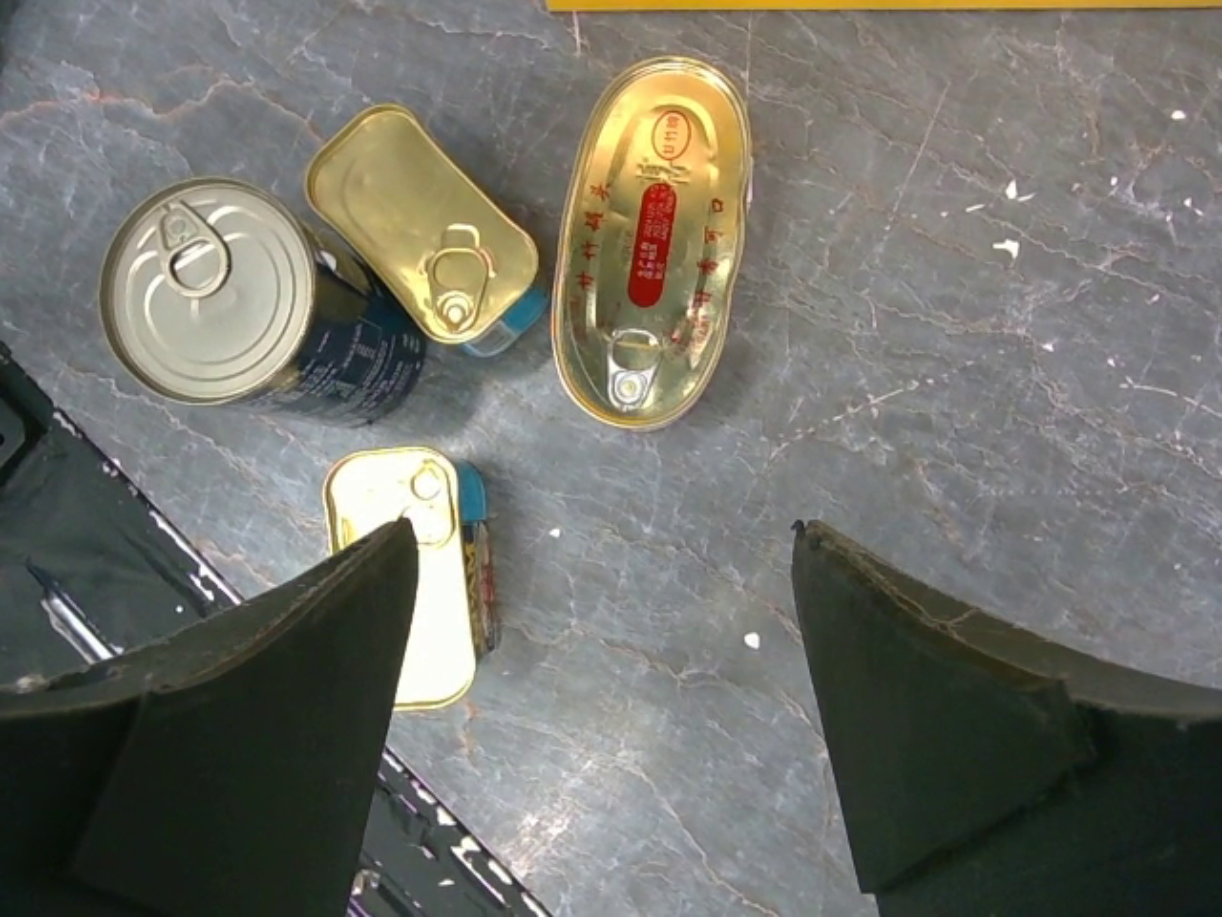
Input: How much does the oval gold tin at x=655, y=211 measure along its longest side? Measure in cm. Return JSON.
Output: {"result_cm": 14.5}
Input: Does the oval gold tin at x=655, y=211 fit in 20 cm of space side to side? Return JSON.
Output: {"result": true}
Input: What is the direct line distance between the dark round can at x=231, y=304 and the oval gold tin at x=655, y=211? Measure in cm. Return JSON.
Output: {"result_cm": 15.9}
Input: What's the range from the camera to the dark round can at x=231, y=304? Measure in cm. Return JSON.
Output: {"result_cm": 24.1}
